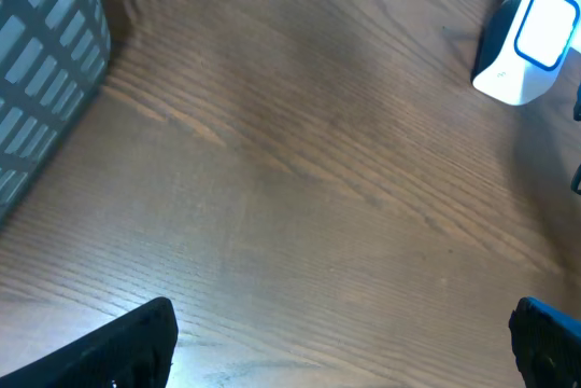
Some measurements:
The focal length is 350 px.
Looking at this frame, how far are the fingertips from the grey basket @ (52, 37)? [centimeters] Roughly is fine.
23
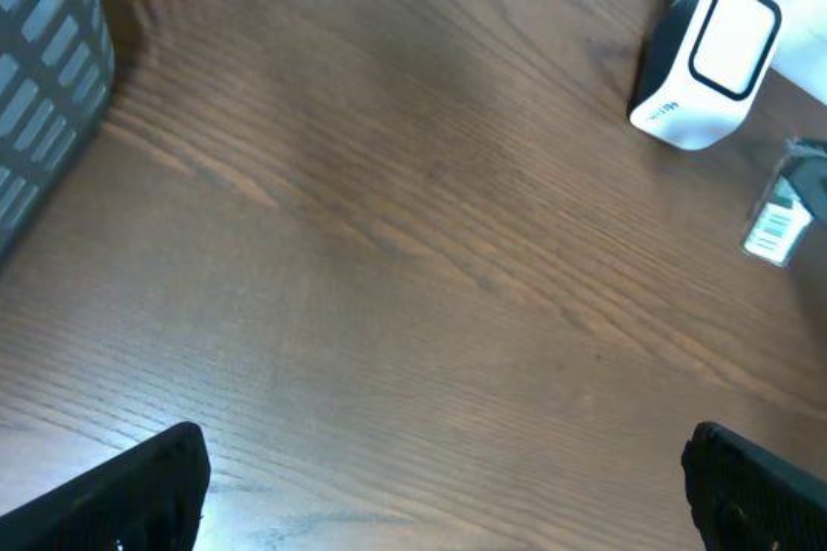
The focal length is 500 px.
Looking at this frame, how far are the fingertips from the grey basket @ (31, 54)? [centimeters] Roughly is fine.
23
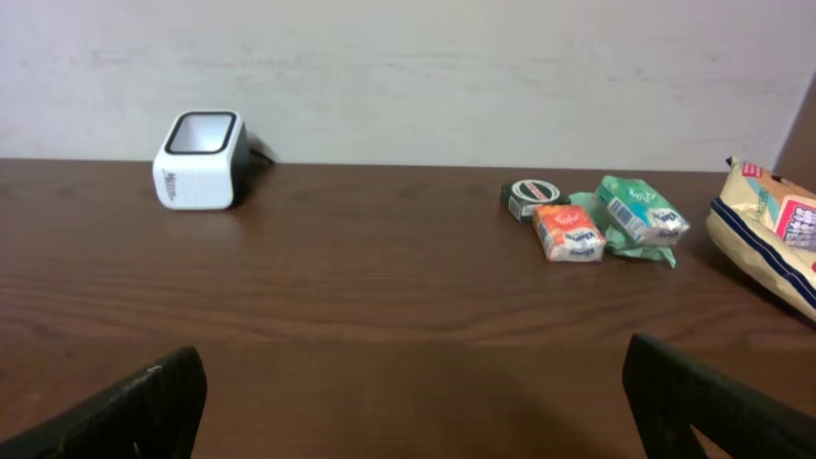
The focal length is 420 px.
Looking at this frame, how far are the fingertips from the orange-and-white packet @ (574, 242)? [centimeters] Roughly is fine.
35
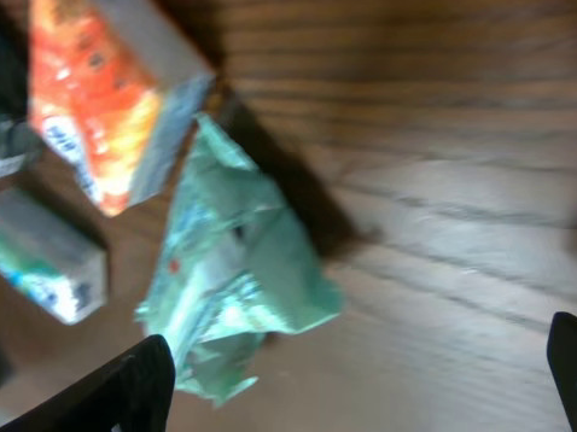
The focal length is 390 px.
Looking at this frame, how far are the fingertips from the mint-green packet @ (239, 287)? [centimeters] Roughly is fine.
4
